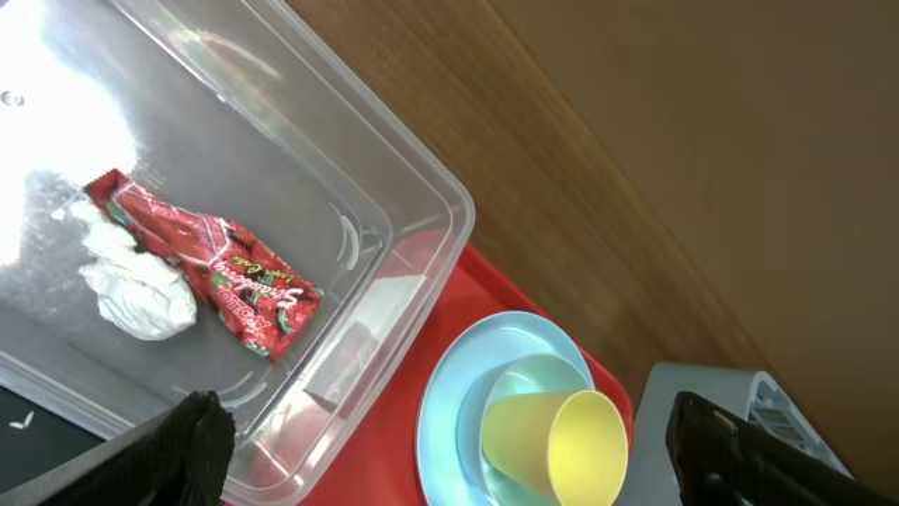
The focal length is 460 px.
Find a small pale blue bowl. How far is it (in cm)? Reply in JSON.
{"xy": [541, 371], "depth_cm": 35.1}
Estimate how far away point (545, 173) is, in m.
0.458
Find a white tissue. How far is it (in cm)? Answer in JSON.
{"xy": [145, 297], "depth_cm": 22.4}
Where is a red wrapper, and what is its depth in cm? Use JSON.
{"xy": [245, 281], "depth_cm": 27.0}
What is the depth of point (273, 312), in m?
0.276
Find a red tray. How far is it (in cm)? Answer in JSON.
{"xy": [370, 477], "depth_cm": 30.4}
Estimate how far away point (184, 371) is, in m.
0.257
